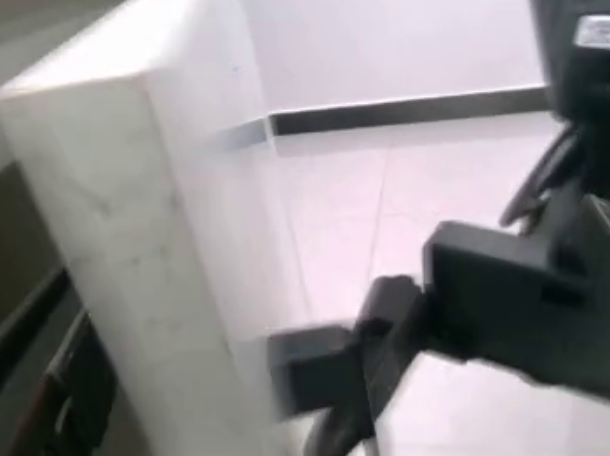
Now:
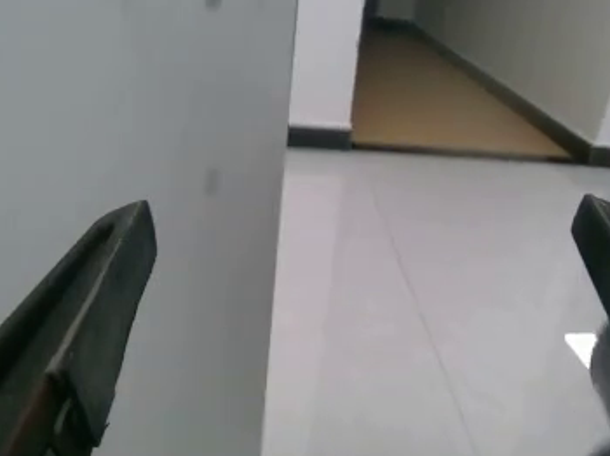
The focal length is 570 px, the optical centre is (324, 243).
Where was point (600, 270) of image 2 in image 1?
on the gripper
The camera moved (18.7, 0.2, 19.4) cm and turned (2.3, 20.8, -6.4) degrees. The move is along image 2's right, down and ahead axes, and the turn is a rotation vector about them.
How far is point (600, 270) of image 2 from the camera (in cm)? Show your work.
Same point in image 1: it moves with the camera, so can't triangulate
Depth by eye ≈ 11.5 cm
